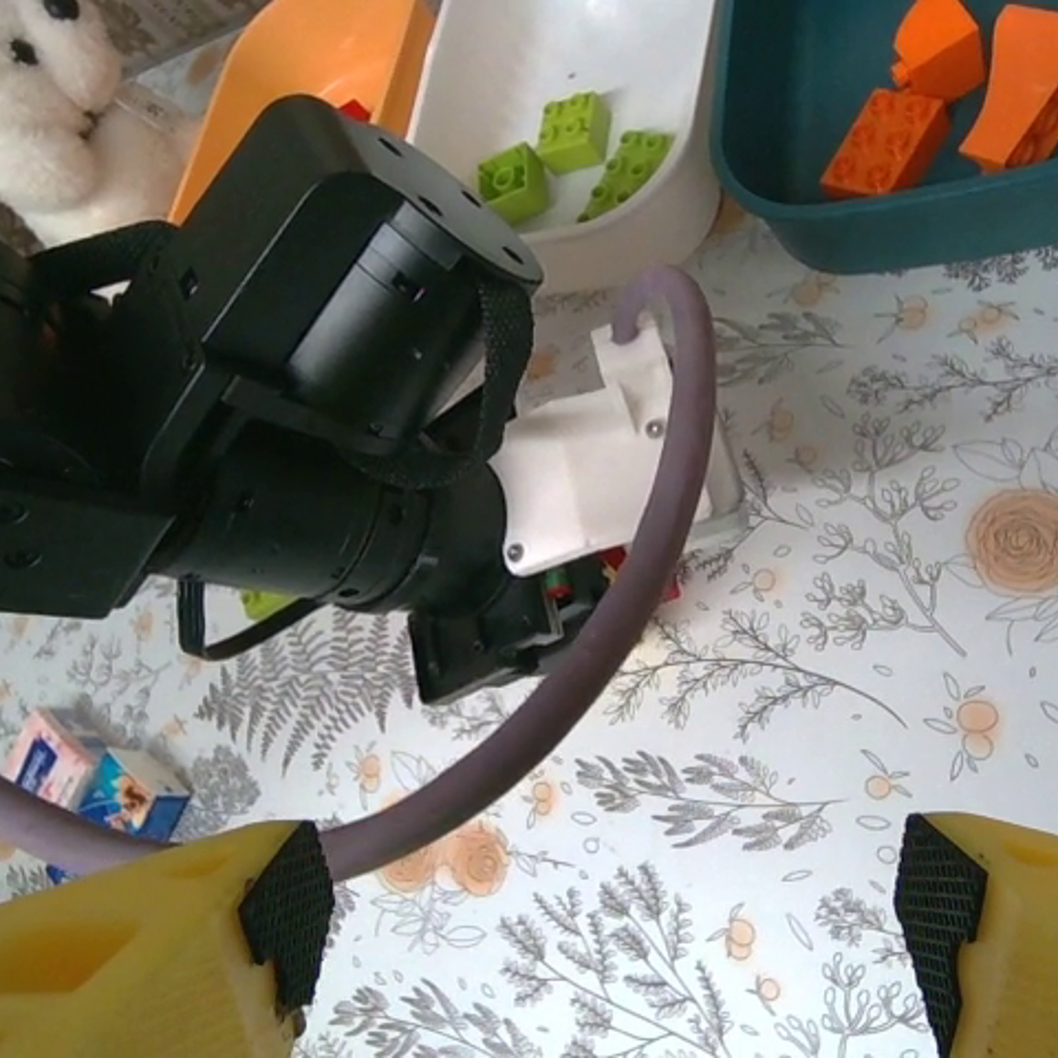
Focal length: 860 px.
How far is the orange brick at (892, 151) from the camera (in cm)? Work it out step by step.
Physical span ≈ 3.5 cm
Endpoints: (852, 128), (924, 171)
Span in the image = sqrt((924 - 852)^2 + (171 - 128)^2) = 84 px
Distance from the camera = focal length * physical span / span in the image = 860 * 3.5 / 84 = 35.8 cm
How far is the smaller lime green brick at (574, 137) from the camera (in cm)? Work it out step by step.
Physical span ≈ 3.7 cm
Endpoints: (574, 95), (574, 170)
Span in the image = 170 - 95 = 75 px
Distance from the camera = focal length * physical span / span in the image = 860 * 3.7 / 75 = 42.4 cm
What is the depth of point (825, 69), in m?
0.41
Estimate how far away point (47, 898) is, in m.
0.07
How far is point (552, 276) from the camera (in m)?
0.41
